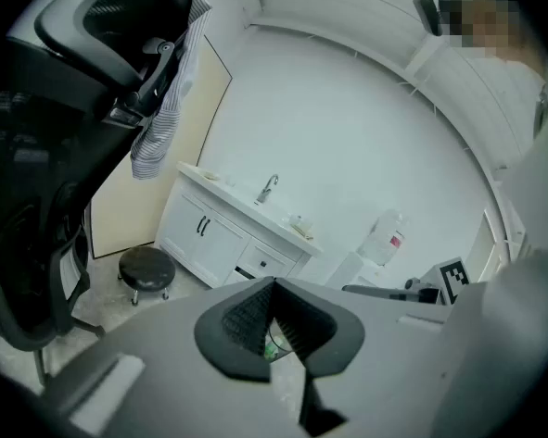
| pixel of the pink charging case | no pink charging case visible |
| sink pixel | (268, 191) |
